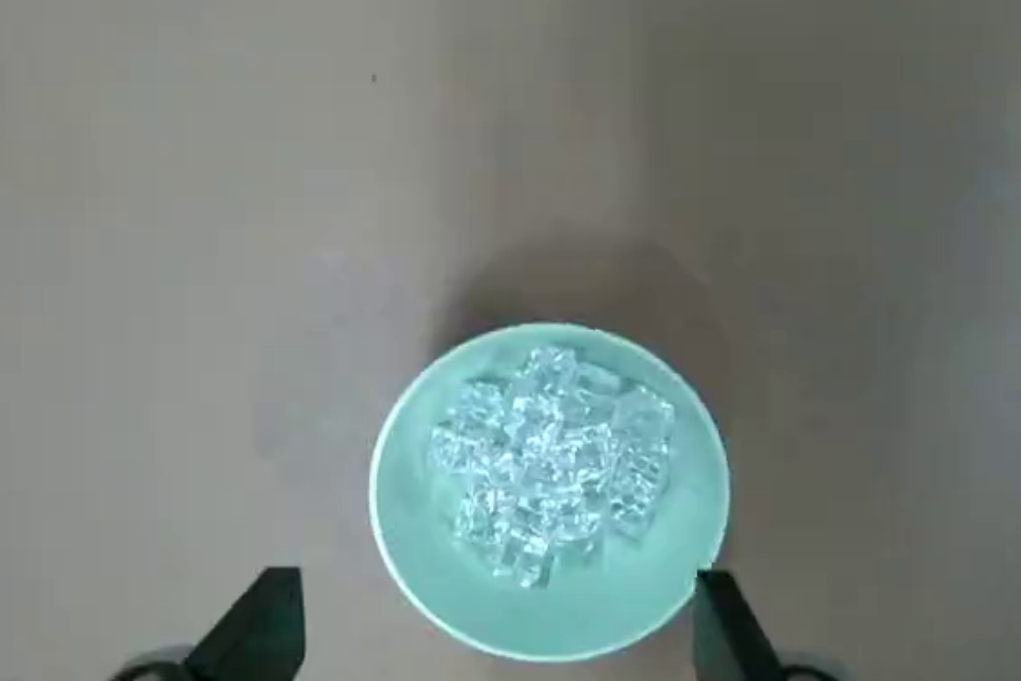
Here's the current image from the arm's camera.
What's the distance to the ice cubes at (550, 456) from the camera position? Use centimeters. 29.2 cm.
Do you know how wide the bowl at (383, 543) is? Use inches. 5.3 in.
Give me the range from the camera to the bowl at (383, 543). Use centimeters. 26.8 cm.
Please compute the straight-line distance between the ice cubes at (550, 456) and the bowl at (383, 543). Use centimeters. 7.5 cm.
